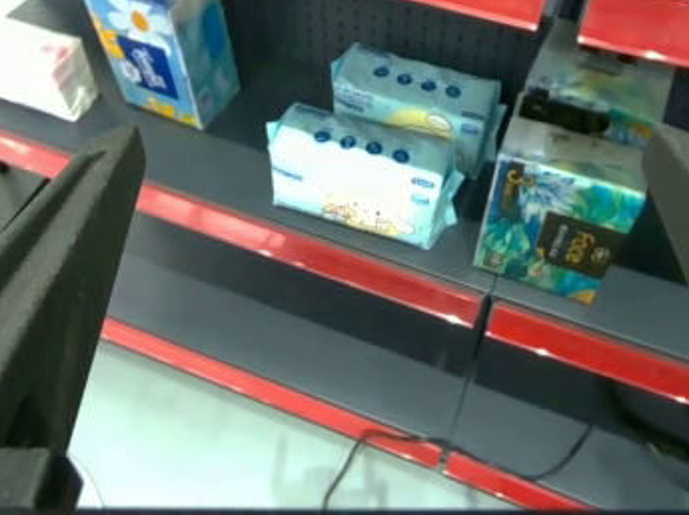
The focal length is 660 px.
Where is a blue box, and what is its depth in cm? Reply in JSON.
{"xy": [156, 12], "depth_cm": 72.9}
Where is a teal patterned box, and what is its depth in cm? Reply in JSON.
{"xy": [570, 184], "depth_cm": 57.6}
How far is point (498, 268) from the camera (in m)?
0.701
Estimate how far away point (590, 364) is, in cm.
68.2
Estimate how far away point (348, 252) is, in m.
0.727
